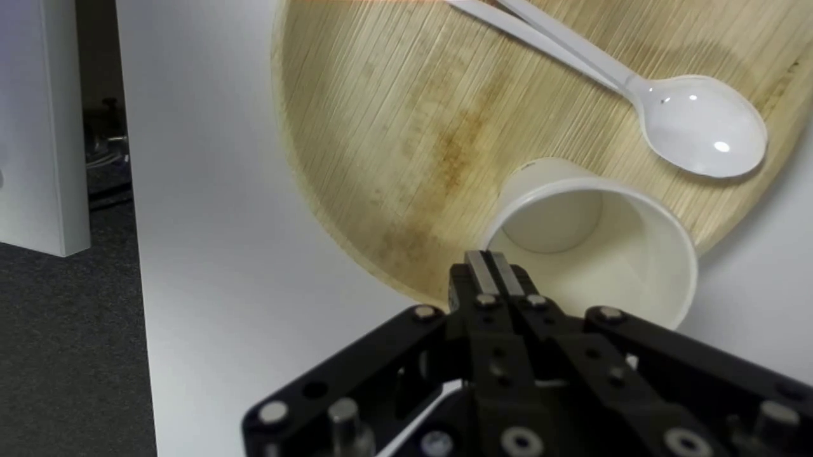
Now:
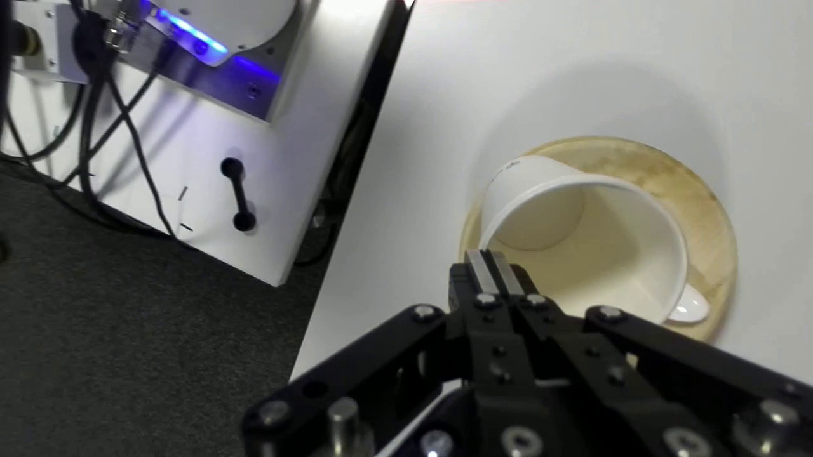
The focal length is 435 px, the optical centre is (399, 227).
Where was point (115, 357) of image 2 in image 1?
[112, 345]
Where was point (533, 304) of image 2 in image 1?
on the gripper
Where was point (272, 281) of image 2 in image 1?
[53, 250]
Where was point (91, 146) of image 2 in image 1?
out of view
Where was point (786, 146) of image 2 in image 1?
out of view
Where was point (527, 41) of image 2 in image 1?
out of view
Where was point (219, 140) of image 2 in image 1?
out of view
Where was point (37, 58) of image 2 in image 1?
out of view
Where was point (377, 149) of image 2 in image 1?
out of view
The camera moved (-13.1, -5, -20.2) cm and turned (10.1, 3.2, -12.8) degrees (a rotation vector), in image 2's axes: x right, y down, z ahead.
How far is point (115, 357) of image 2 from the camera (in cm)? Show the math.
Match in image 1: (112, 345)
Lens distortion: small
Corrected for the turn = (112, 345) rotated by (-10.1, -3.2, 12.8) degrees = (29, 360)
Shift in x = 29 - 115 = -86 px
Pixels from centre = 29 - 399 = -370 px
Depth = (focal length · move right - pixels from centre · move ahead) / shift = (435 · (-13.1) - (-370) · (-20.2)) / (-86) = (-5698.5 - 7474) / (-86) = -13172.5 / (-86) = 153.2 cm
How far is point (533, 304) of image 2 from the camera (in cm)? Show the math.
Match in image 1: it moves with the camera, so can't triangulate
Estimated depth ≈ 12.7 cm
